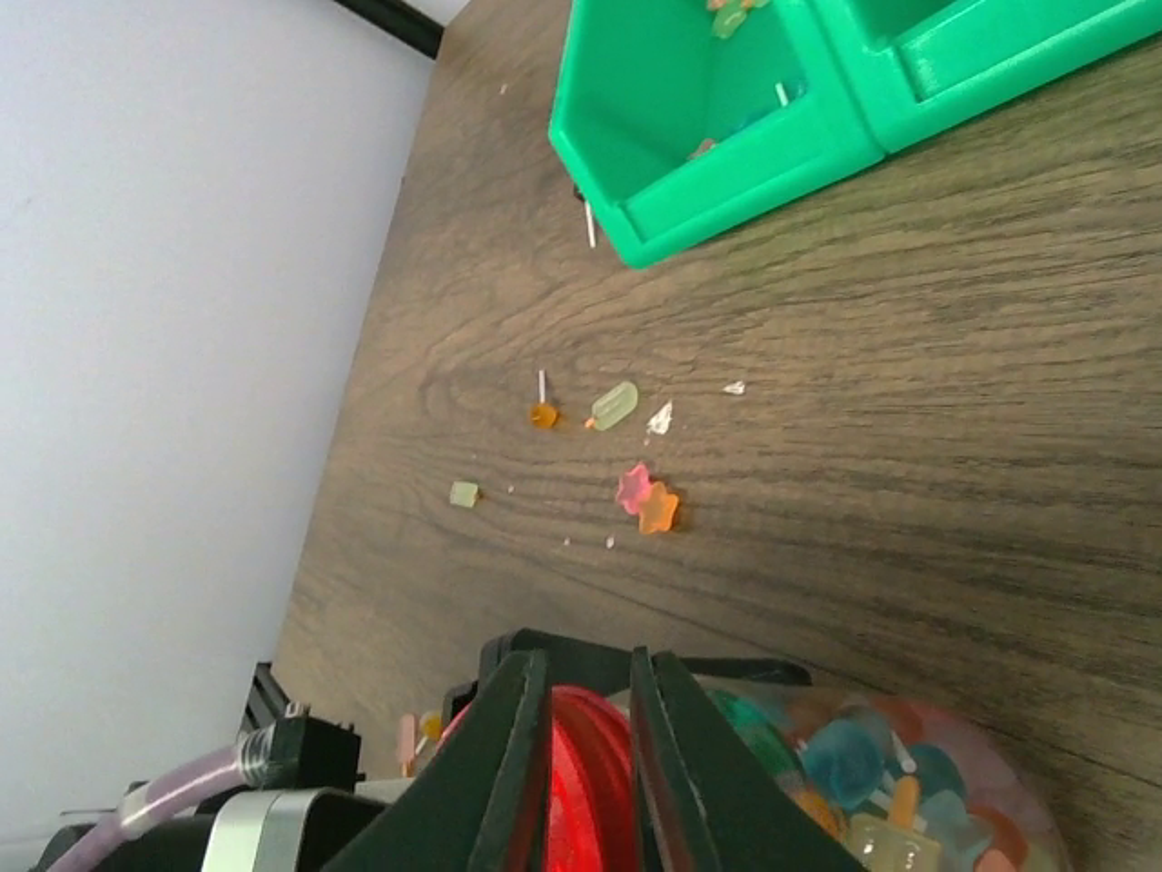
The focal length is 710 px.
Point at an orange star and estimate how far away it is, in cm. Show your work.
Position in the image: (656, 509)
Edges: (659, 482), (659, 531)
Size in the image = 531 - 482 = 49 px
Physical size ~ 2.1 cm
Distance from the camera = focal length * physical size / size in the image = 710 * 2.1 / 49 = 30.4 cm
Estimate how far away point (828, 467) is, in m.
0.237
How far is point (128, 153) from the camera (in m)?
0.664
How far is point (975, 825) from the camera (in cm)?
14.3
